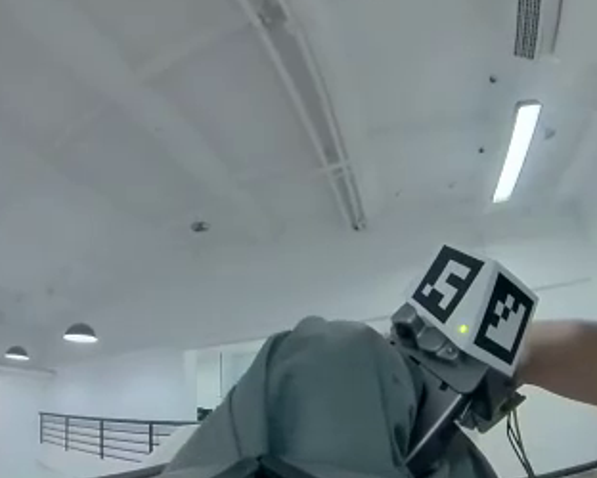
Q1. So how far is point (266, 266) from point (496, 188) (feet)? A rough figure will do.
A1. roughly 10 ft

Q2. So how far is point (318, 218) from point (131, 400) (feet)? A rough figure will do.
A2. roughly 15 ft

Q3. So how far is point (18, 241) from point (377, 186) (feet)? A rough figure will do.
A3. roughly 16 ft

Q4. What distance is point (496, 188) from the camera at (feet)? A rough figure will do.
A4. roughly 9 ft

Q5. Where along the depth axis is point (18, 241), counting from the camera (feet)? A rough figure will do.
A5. roughly 10 ft

